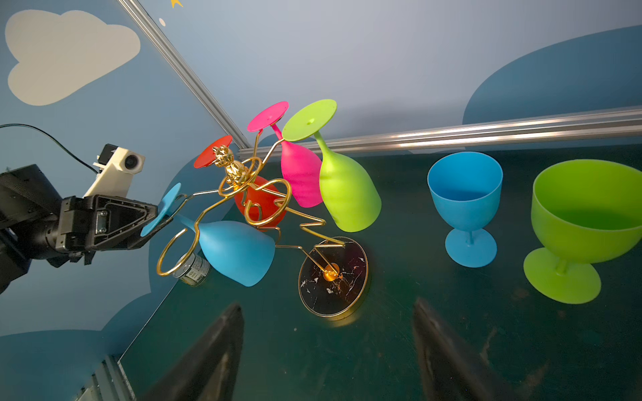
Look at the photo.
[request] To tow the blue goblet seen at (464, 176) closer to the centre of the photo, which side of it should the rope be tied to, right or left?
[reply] Left.
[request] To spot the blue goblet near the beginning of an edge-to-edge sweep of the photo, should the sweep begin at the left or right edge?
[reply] Right.
